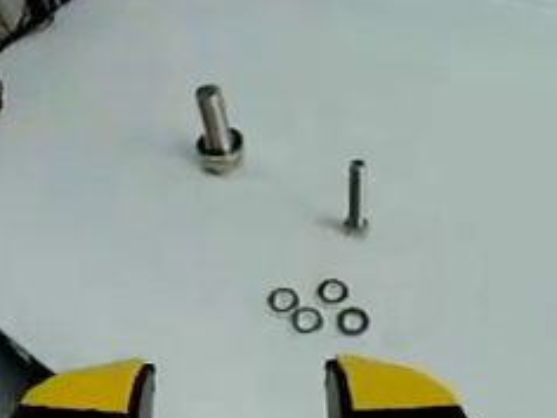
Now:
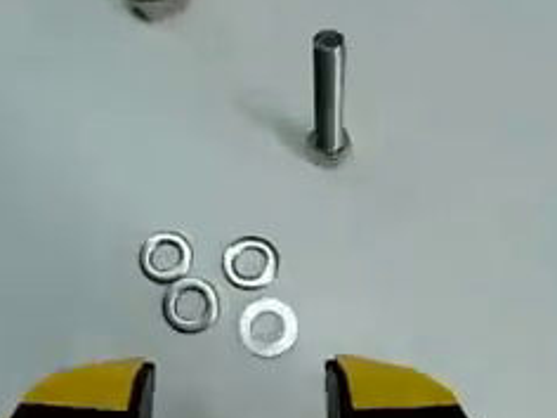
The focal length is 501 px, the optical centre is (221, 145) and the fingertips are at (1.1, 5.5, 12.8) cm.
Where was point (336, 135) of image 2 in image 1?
[360, 218]
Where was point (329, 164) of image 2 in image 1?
[359, 236]
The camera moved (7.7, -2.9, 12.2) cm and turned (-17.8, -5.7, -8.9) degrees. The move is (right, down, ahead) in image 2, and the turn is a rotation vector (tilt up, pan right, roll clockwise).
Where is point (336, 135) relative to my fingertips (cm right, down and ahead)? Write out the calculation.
Match in image 1: (360, 218)
Lens distortion: too large to triangulate
Depth ≈ 17.2 cm
Right of the camera = (x - centre x) · depth / focal length = (336 - 221) · 17.2 / 501 = 3.9 cm
Down from the camera = (y - centre y) · depth / focal length = (135 - 145) · 17.2 / 501 = -0.3 cm
Offset = (right, down, depth) - fingertips = (3.9, -0.3, 17.2) - (1.1, 5.5, 12.8) = (2.8, -5.8, 4.4) cm
Between the fingers? no
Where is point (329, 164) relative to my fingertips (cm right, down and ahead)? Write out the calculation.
Match in image 1: (359, 236)
Lens distortion: too large to triangulate
Depth ≈ 18.2 cm
Right of the camera = (x - centre x) · depth / focal length = (329 - 221) · 18.2 / 501 = 3.9 cm
Down from the camera = (y - centre y) · depth / focal length = (164 - 145) · 18.2 / 501 = 0.7 cm
Offset = (right, down, depth) - fingertips = (3.9, 0.7, 18.2) - (1.1, 5.5, 12.8) = (2.8, -4.8, 5.4) cm
Between the fingers? no
